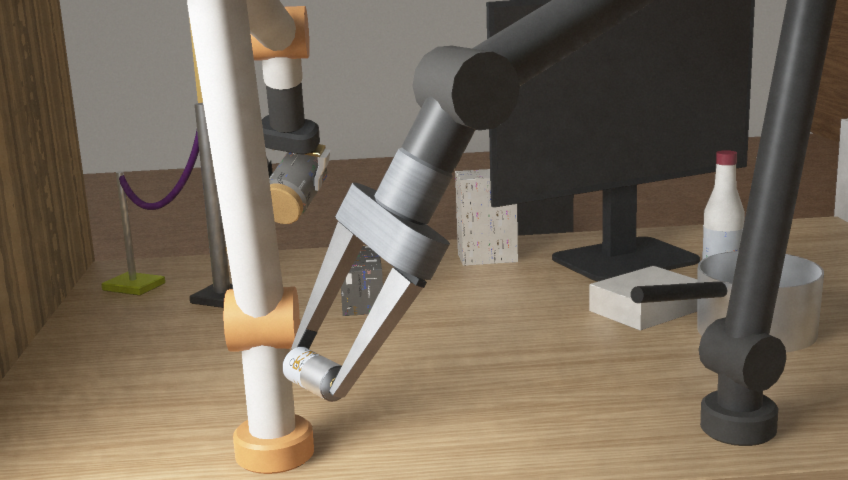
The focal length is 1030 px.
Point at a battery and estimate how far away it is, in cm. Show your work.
Position in the image: (311, 371)
Endpoints: (307, 389), (323, 356)
Size in the image = √((323 − 307)² + (389 − 356)²) = 37 px
Physical size ≈ 3.2 cm
Distance = focal length × physical size / size in the image = 1030 × 3.2 / 37 = 89.1 cm
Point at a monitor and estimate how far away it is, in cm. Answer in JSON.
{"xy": [627, 120], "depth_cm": 174.8}
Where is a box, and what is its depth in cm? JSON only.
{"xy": [639, 315], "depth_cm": 149.7}
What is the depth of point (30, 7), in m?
1.656
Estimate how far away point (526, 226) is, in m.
4.192
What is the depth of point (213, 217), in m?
1.659
